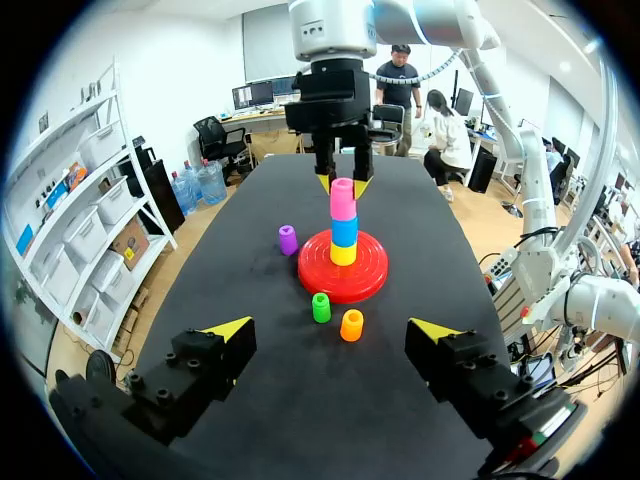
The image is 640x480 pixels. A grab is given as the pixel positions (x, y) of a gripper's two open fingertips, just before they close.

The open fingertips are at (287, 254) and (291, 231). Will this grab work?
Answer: Yes

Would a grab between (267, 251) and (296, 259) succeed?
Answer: No

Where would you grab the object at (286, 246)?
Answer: [[276, 245], [301, 240]]

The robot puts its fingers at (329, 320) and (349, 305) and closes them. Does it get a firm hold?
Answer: No

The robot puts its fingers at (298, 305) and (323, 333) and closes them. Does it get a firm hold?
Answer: No

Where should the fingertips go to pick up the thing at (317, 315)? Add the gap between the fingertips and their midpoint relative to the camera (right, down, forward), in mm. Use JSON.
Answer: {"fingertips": [[307, 311], [336, 309]], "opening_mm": 45, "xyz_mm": [-13, 101, 313]}

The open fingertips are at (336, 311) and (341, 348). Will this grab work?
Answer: No

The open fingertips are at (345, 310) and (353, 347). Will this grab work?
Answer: Yes

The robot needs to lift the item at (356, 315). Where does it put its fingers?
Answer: [[335, 325], [368, 330]]

